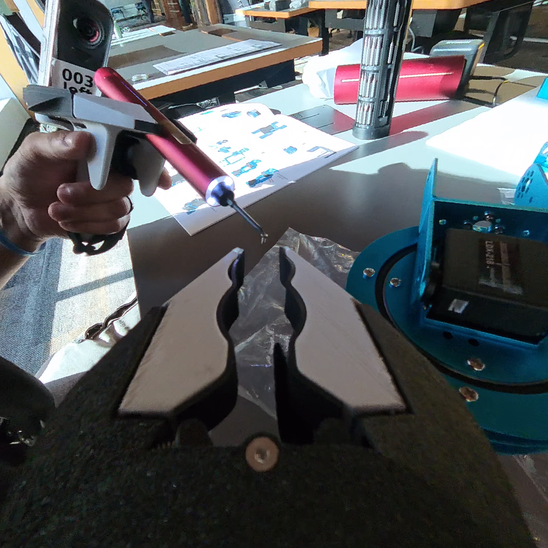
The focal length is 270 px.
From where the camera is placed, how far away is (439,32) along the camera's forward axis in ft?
4.329

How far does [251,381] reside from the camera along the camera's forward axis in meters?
0.199

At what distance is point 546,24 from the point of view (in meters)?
3.037

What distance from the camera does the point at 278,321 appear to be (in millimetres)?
231

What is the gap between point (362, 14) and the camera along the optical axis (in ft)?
5.464

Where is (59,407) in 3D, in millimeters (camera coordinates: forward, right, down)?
(61, -50, 31)

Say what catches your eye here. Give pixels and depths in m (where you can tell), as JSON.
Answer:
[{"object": "clear plastic bag", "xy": [271, 290]}, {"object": "red case", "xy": [430, 80], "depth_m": 0.465}, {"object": "red electric screwdriver", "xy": [164, 142], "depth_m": 0.163}, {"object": "black servo", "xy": [505, 276], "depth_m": 0.115}, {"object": "open instruction booklet", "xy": [257, 149], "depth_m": 0.450}, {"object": "blue bracket", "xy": [434, 220]}]

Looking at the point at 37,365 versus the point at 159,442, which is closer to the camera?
the point at 159,442

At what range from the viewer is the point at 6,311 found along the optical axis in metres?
1.334

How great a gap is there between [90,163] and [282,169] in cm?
26.1

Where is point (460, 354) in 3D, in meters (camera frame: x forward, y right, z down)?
(0.121, 0.081, 0.035)

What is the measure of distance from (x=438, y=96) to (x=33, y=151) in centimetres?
57.8

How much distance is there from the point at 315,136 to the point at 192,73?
27.05 inches

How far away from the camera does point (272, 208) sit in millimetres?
342

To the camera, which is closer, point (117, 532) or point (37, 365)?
point (117, 532)

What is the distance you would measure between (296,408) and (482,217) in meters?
0.144

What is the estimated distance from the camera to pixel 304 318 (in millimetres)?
90
